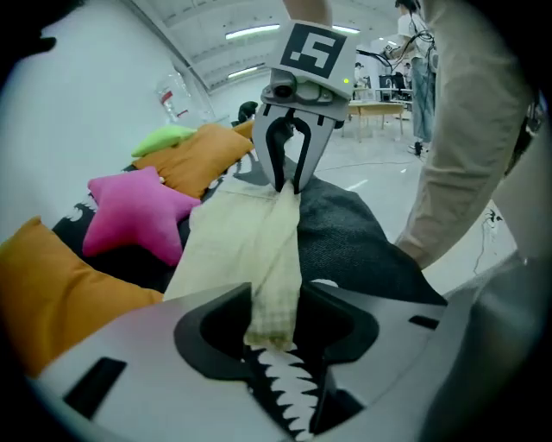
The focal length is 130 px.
The surface at [335, 175] appears at a camera distance of 106.7 cm.
The surface at [378, 153] appears at a camera distance of 114.8 cm.
The surface at [392, 253] appears at a camera distance of 14.7 cm.
The surface at [279, 182] appears at a camera distance of 17.6 cm.
The surface at [323, 173] appears at a camera distance of 114.4 cm.
The surface at [258, 166] appears at a camera distance of 47.5 cm.
